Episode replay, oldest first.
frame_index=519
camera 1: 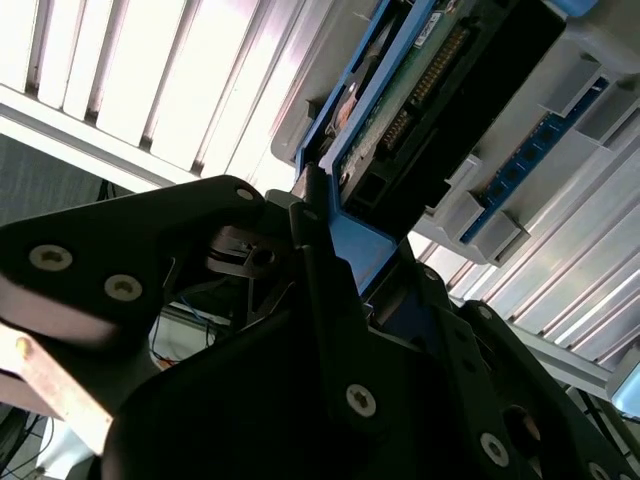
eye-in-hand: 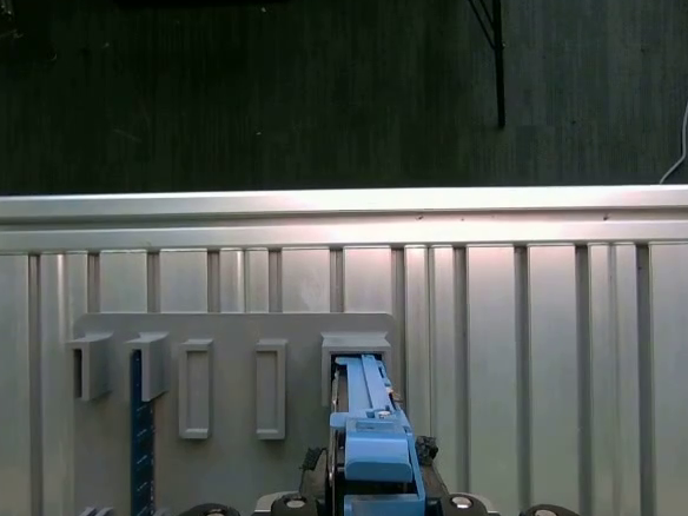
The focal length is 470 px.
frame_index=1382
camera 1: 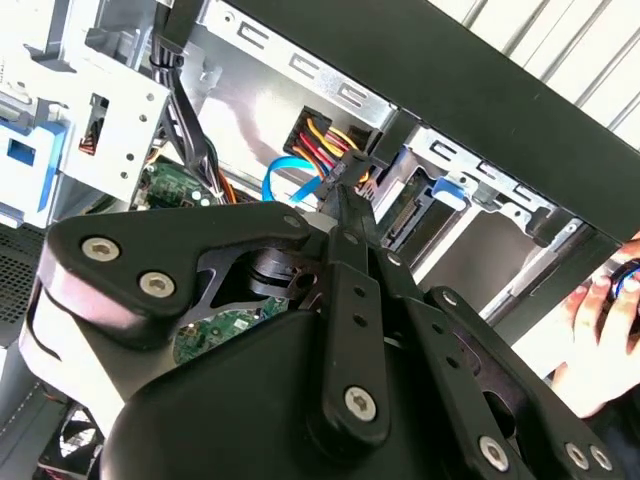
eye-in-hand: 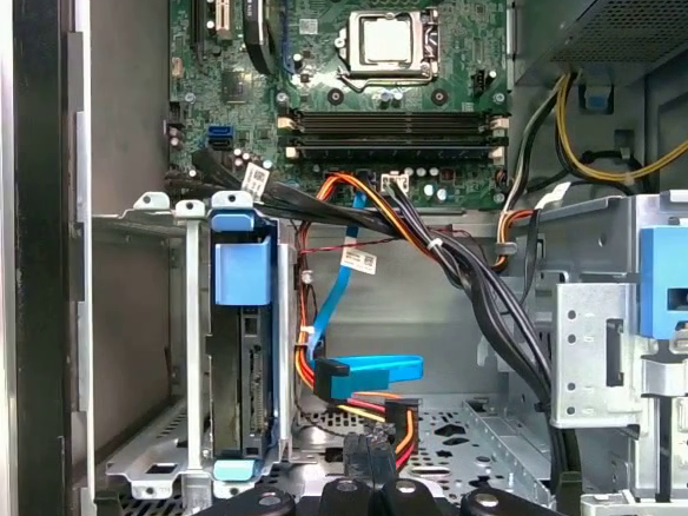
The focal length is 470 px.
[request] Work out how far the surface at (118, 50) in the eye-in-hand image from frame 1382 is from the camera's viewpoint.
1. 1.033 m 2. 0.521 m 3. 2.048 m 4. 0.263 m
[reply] 4. 0.263 m
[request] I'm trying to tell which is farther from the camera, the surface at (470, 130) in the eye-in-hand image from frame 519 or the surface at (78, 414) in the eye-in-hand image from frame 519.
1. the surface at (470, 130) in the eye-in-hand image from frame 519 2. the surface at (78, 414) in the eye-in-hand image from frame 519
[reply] 1. the surface at (470, 130) in the eye-in-hand image from frame 519
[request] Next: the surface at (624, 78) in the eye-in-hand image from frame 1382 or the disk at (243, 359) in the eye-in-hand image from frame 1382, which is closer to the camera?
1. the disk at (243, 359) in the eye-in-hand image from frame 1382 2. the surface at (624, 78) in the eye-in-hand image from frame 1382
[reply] 1. the disk at (243, 359) in the eye-in-hand image from frame 1382
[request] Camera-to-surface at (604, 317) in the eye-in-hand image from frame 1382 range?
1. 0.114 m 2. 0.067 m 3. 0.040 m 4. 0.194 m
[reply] 4. 0.194 m
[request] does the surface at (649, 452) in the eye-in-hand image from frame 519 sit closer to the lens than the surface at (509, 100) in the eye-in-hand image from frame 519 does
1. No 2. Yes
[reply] 2. Yes
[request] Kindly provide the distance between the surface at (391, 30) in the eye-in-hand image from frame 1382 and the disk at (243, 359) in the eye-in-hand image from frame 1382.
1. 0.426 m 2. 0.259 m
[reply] 2. 0.259 m
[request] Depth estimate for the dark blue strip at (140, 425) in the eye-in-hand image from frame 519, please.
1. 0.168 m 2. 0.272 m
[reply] 2. 0.272 m
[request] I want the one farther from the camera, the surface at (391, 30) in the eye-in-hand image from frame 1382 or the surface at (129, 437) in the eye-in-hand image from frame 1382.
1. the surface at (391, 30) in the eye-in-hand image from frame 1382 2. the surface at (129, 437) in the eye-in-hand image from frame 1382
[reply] 1. the surface at (391, 30) in the eye-in-hand image from frame 1382
